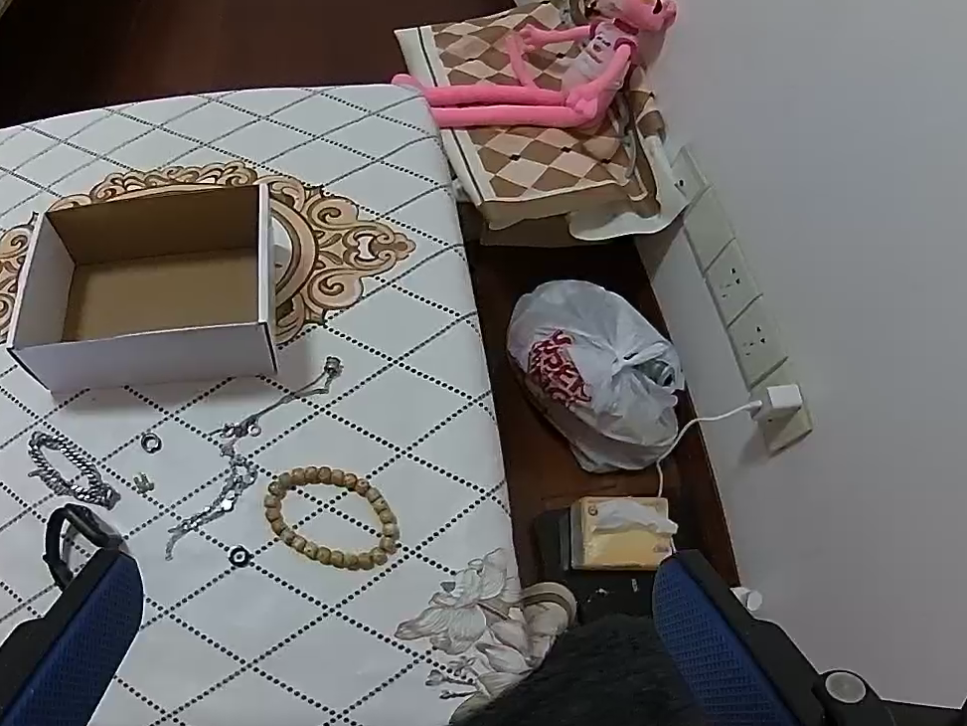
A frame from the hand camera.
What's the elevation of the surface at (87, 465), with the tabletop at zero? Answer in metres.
0.000
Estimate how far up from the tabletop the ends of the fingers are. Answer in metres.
0.256
